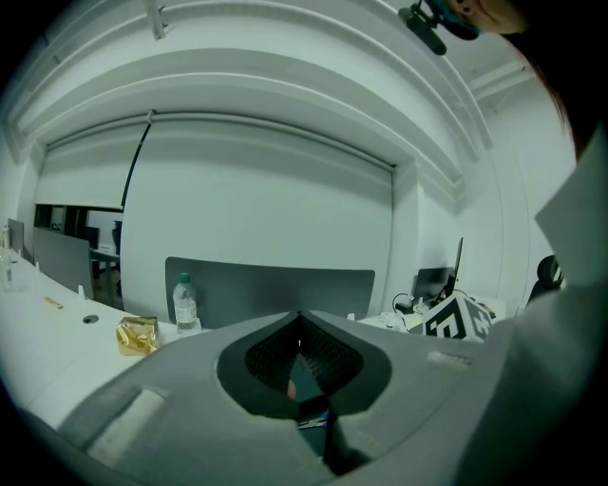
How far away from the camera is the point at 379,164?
0.946 m

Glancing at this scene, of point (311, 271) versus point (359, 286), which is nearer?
point (311, 271)

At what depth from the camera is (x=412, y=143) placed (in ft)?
2.824

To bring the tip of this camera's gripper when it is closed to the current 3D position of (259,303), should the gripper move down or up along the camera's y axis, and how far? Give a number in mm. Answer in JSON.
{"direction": "down", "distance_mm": 160}

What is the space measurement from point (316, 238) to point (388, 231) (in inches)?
23.64

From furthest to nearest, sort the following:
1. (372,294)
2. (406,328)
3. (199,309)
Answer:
(372,294) → (406,328) → (199,309)

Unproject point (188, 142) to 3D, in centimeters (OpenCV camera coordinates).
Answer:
(-63.3, -55.1, 57.9)

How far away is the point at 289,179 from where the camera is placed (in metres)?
0.759

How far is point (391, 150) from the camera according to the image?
32.57 inches

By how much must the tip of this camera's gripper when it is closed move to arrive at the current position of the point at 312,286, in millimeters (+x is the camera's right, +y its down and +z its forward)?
(29, 114, 404)

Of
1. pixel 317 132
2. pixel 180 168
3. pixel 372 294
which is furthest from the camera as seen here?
pixel 372 294

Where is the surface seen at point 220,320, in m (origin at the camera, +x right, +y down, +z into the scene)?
(-0.280, 0.275, 0.419)

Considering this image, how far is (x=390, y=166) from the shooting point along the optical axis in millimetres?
976

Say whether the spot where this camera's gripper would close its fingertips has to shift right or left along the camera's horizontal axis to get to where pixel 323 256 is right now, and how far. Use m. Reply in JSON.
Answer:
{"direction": "right", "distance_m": 0.117}

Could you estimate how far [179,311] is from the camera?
0.303 metres

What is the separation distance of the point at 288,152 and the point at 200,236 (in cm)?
66.5

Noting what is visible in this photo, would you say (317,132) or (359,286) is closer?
(359,286)

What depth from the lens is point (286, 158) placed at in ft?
2.467

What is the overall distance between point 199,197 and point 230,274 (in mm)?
476

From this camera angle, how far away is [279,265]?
74.8 centimetres

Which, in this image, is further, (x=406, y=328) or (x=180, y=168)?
(x=180, y=168)

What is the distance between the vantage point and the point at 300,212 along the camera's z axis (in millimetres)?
780

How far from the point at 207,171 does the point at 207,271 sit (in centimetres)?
55.0

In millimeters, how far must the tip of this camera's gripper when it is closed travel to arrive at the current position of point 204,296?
455

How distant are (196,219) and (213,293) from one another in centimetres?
42.2

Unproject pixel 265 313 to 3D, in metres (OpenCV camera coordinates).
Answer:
(-0.128, 0.257, 0.465)

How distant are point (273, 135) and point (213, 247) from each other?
715 mm
